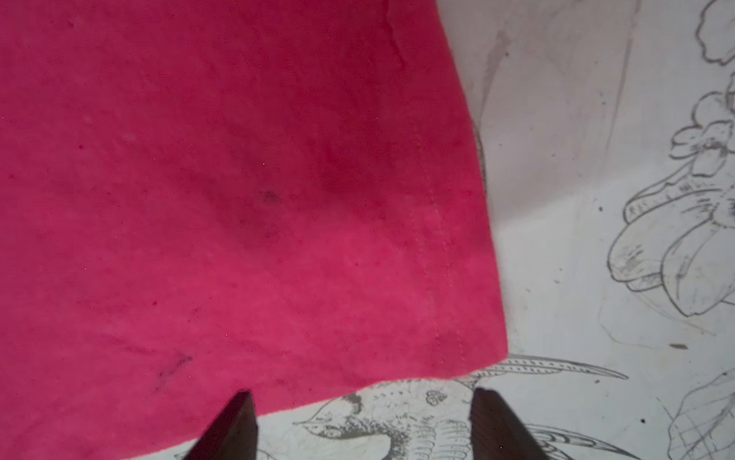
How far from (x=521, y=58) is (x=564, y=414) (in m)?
0.131

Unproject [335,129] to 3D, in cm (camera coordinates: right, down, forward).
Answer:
(-0.9, -2.6, 10.6)

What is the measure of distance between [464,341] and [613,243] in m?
0.056

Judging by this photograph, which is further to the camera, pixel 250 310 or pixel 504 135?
pixel 250 310

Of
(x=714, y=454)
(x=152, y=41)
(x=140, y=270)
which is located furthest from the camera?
(x=714, y=454)

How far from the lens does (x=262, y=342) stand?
0.139 m

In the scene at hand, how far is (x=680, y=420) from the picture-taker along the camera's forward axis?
168 mm

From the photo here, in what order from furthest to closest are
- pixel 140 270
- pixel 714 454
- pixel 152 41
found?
1. pixel 714 454
2. pixel 140 270
3. pixel 152 41

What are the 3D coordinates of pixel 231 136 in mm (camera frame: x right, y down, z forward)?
(-36, -24, 105)

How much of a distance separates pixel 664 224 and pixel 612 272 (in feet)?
0.068

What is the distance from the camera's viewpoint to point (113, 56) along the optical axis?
0.305ft

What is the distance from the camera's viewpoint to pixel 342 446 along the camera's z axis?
6.56 inches

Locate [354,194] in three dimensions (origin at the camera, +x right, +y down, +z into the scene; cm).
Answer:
(-0.4, -1.0, 11.5)

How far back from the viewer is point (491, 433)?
0.283ft

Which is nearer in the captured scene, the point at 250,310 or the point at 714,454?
the point at 250,310

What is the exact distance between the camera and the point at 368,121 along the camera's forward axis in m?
0.105

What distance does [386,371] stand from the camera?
145mm

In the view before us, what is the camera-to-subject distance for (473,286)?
12.8cm

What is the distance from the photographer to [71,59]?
0.093m

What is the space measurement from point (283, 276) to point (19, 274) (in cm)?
7.8

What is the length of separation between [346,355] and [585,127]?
3.96 inches

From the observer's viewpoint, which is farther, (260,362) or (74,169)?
(260,362)
